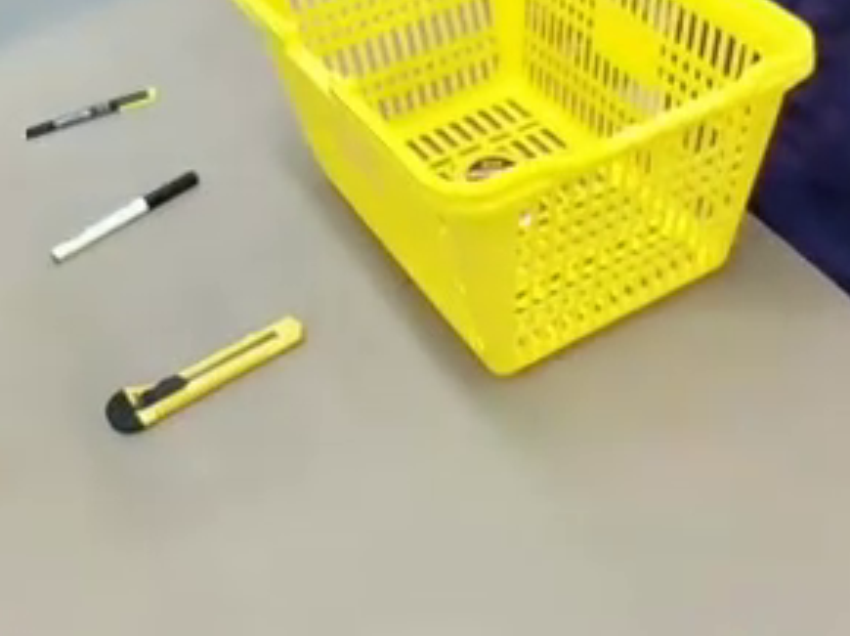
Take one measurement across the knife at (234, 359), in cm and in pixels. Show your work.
Physical span ≈ 14.8 cm
Edge pixels: (109, 422), (303, 325)
Span in pixels = √((303 - 109)² + (422 - 325)²) = 217 px
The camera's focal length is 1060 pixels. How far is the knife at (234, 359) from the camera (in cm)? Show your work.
Depth = focal length × physical span / span in pixels = 1060 × 14.8 / 217 = 72.3 cm
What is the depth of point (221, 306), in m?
0.76
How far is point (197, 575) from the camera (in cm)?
61.4
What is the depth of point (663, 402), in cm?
65.1
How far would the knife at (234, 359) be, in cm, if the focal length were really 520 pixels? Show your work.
Depth = focal length × physical span / span in pixels = 520 × 14.8 / 217 = 35.5 cm
